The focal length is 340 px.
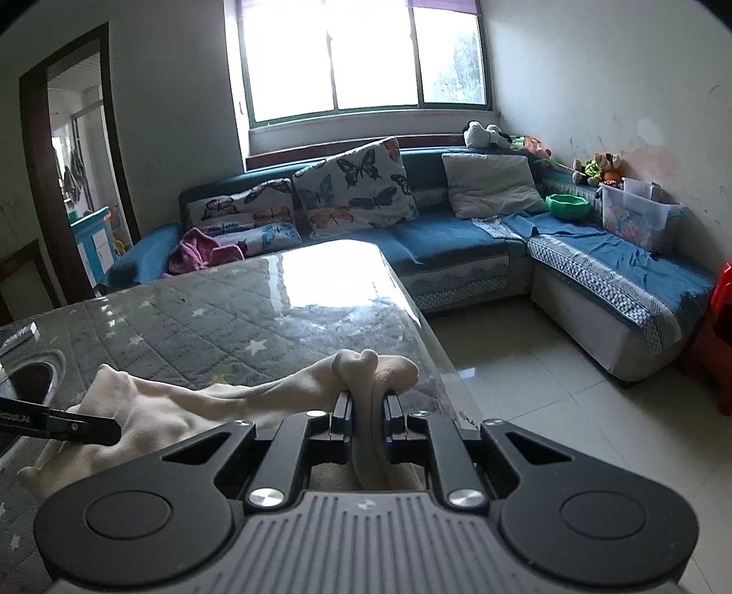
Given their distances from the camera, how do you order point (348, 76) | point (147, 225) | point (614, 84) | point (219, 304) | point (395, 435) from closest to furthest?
point (395, 435), point (219, 304), point (614, 84), point (147, 225), point (348, 76)

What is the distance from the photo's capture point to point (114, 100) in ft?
4.26

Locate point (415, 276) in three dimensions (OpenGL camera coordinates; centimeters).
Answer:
(19.8, 17.7, -140.3)

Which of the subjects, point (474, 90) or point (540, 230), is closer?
point (540, 230)

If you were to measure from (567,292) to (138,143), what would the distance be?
243.0 cm

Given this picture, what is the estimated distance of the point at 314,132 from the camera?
7.363ft

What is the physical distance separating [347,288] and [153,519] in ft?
1.30

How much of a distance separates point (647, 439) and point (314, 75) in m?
2.99

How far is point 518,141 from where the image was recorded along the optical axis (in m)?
1.95

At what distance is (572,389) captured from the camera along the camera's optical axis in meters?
1.08

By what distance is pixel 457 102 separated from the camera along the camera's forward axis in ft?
7.92

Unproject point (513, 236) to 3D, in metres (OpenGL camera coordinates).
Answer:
(0.685, 0.388, -1.462)

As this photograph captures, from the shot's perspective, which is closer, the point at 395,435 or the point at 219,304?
the point at 395,435

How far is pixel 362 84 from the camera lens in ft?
7.33

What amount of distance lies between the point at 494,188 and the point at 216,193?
1608mm

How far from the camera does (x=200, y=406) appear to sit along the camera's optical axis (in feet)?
0.64

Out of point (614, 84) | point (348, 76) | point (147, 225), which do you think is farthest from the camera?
point (348, 76)

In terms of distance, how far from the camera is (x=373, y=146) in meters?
1.68

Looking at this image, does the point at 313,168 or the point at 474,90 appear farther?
the point at 474,90

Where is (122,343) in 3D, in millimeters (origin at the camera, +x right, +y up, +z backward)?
(-334, -34, -375)

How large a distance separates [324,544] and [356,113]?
270.9 centimetres

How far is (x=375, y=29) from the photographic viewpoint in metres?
1.98

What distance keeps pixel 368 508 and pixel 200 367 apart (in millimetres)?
316
